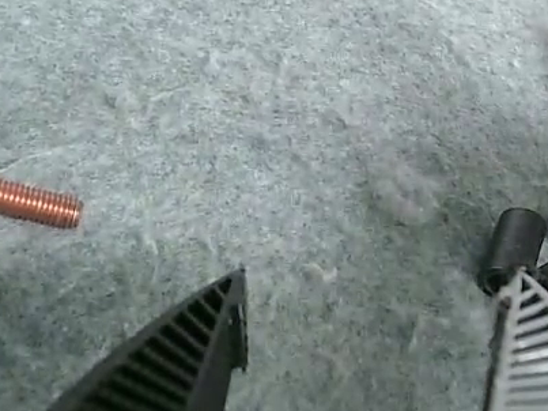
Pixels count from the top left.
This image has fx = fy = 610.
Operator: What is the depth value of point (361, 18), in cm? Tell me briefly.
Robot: Measured from the camera, point (361, 18) is 28.7 cm away.
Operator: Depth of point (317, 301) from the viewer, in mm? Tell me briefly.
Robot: In camera coordinates, point (317, 301) has a depth of 199 mm.
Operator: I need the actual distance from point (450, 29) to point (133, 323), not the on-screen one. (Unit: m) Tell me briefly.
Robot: From point (450, 29) to point (133, 323) it is 0.224 m.
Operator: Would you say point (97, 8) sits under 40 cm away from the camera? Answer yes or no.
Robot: Yes
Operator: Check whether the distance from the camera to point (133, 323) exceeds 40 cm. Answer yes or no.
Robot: No
